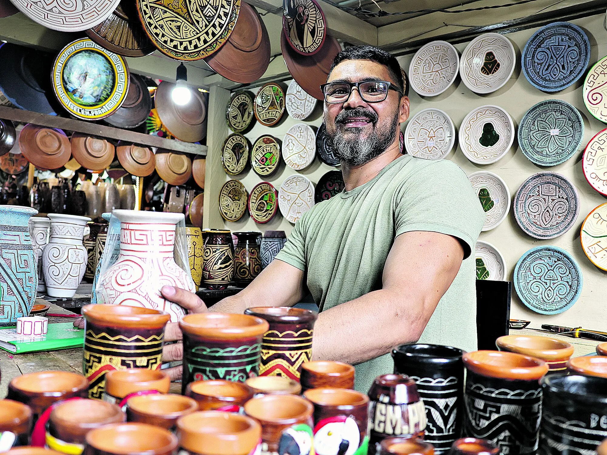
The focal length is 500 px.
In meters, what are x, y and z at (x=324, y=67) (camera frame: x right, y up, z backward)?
(0.14, 1.06, -3.34)

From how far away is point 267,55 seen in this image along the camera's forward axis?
302 cm

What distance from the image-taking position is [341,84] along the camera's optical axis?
2042mm

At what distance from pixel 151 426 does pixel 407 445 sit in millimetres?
268

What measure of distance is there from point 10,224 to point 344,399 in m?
1.52

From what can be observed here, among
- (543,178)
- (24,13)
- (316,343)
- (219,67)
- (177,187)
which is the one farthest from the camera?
(177,187)

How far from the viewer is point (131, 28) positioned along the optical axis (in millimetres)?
2433

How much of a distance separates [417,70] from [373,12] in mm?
614

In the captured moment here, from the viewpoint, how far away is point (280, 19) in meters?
4.25

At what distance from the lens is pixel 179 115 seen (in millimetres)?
4850

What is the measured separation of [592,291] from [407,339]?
94.6 inches

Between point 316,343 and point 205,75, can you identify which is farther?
point 205,75

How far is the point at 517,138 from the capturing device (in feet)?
11.0

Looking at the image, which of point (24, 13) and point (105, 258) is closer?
point (105, 258)

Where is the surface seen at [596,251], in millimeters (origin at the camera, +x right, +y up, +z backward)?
(1778, -144, -3050)

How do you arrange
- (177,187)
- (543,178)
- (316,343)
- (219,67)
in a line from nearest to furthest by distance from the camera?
(316,343) < (219,67) < (543,178) < (177,187)

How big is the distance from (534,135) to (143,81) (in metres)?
3.19

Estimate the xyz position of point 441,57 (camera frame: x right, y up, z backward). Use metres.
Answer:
(1.03, 1.27, -3.75)

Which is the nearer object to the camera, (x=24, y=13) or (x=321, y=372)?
(x=321, y=372)

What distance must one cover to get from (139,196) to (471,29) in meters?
3.26

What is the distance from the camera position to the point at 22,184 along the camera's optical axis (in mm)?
3965

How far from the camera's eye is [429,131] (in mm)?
3776

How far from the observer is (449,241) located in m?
1.39
